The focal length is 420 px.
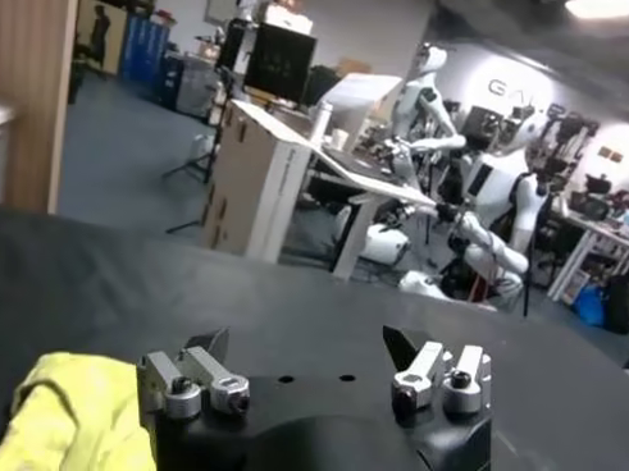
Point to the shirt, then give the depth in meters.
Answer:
(73, 411), 0.264 meters

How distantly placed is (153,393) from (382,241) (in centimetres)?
292.6

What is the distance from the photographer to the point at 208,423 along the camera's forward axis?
147 millimetres

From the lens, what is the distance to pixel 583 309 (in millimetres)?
3718

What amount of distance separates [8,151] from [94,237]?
0.690 meters

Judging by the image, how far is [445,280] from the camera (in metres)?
2.374

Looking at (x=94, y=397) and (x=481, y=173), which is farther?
(x=481, y=173)

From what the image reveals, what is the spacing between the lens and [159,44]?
6334 millimetres

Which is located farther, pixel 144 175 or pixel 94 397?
pixel 144 175

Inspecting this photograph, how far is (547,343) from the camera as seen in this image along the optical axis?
74.2cm

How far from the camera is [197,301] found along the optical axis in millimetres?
480

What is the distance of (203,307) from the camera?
473 millimetres

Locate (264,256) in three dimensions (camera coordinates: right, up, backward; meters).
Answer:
(-0.161, -0.067, -1.330)

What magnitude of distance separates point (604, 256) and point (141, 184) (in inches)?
163.91

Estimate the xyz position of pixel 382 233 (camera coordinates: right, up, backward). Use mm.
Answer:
(485, 14, -3078)

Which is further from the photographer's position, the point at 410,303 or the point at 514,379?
the point at 410,303

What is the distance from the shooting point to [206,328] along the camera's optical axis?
443 mm

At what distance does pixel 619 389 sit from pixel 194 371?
2.455ft
